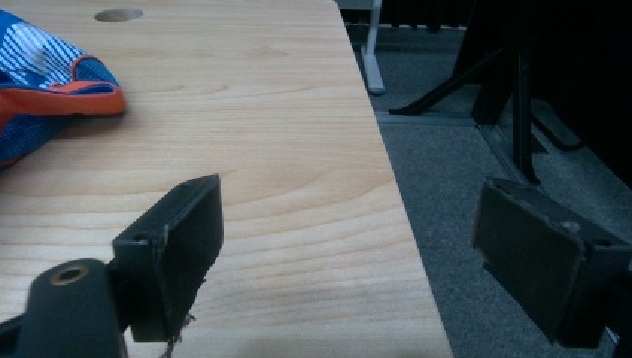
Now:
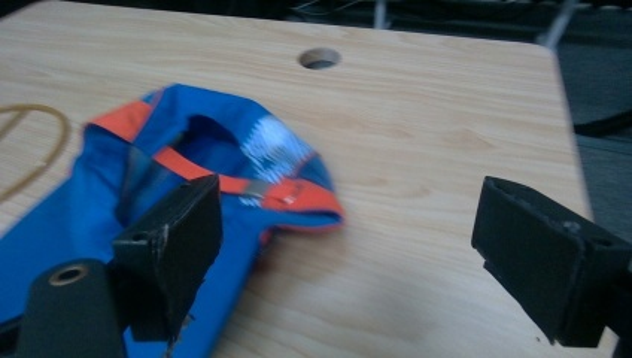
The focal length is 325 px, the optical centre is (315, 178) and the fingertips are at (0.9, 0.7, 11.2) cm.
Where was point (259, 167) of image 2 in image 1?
[23, 82]
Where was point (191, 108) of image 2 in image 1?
out of view
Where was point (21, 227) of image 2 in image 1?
out of view
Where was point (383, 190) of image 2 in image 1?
[182, 92]
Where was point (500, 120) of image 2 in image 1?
[294, 39]
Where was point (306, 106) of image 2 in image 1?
[100, 47]
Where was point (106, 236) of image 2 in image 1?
out of view
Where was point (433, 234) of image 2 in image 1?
[231, 113]
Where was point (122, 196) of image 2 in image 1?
out of view
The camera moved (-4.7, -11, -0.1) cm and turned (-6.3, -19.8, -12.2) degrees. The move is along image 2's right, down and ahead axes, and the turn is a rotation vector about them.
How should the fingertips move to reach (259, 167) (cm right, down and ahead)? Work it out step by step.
Same point in image 1: (23, 82)
Lens distortion: small
Without the rotation = (23, 82) rotated by (6.3, 19.8, 12.2) degrees = (199, 24)
Shift in y = 24 - 167 = -143 px
Pixels from centre = 24 - 178 = -154 px
Depth = (focal length · move down - pixels from centre · move ahead) / shift = (325 · (-11) - (-154) · (-0.1)) / (-143) = (-3575 - 15.4) / (-143) = -3590.4 / (-143) = 25.1 cm
Right of the camera = (x - centre x) · depth / focal length = (259 - 315) · 25.1 / 325 = -4.3 cm
Down from the camera = (y - centre y) · depth / focal length = (167 - 178) · 25.1 / 325 = -0.8 cm
Offset = (right, down, depth) - fingertips = (-4.3, -0.8, 25.1) - (0.9, 0.7, 11.2) = (-5.2, -1.5, 13.9) cm
Would closing now pinch that exact spot? no
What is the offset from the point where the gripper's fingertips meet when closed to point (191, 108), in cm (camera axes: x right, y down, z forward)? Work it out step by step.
Same point in image 1: out of view, so can't triangulate
Depth by eye ≈ 25.2 cm
Right of the camera = (x - centre x) · depth / focal length = (191 - 315) · 25.2 / 325 = -9.6 cm
Down from the camera = (y - centre y) · depth / focal length = (108 - 178) · 25.2 / 325 = -5.4 cm
Offset = (right, down, depth) - fingertips = (-9.6, -5.4, 25.2) - (0.9, 0.7, 11.2) = (-10.5, -6.1, 14.0) cm
Would closing now pinch that exact spot? no
